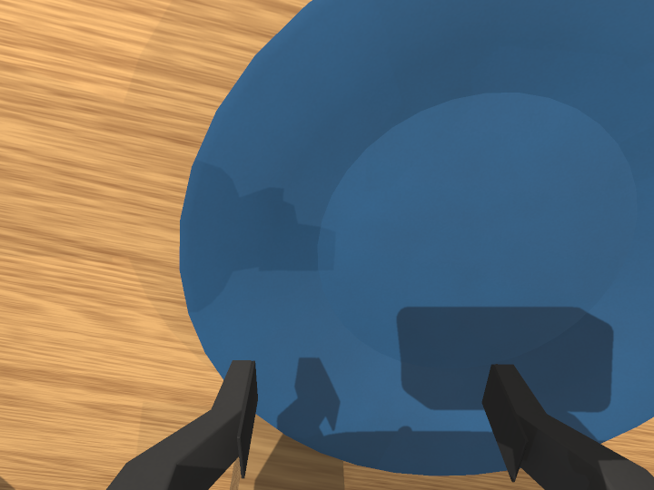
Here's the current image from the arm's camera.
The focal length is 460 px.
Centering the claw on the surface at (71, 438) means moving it 127 mm left and 85 mm down.
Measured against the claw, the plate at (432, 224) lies right.
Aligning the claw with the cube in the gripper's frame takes 28 mm left and 72 mm down.
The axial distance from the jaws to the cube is 28 mm.
